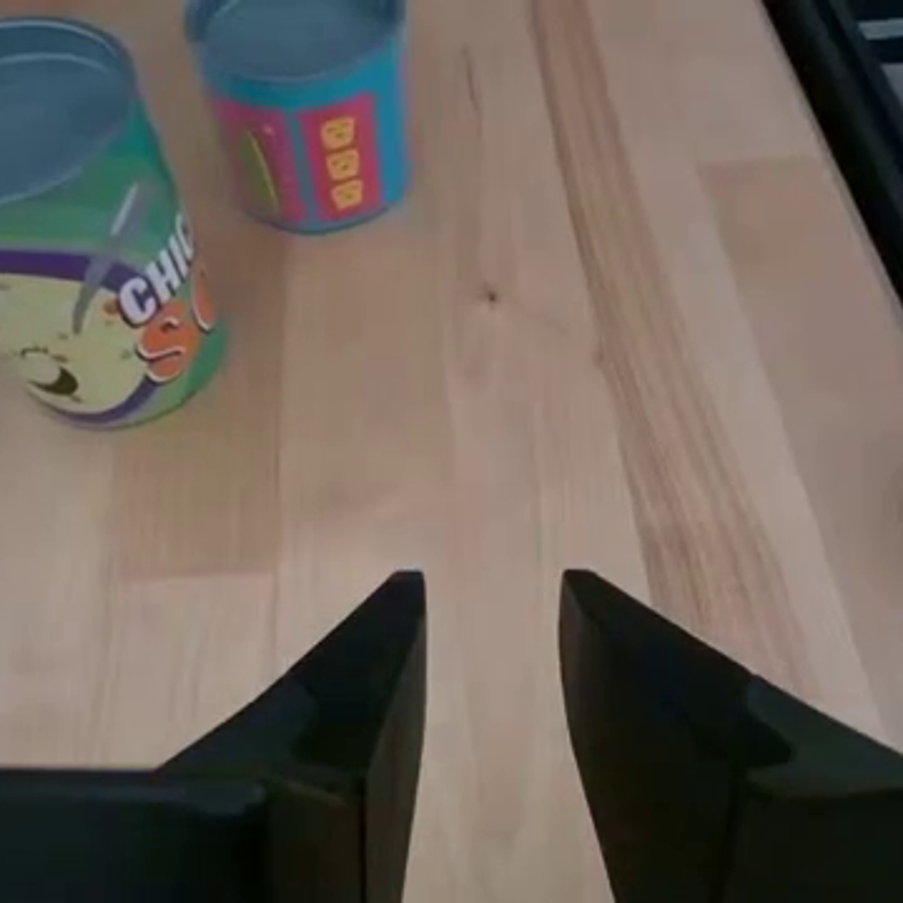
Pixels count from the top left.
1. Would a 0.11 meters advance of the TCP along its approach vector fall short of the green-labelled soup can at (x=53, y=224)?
No.
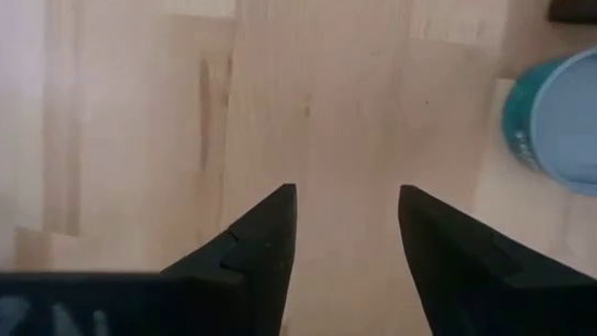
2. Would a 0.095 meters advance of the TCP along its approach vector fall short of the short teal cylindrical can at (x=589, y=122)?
No.
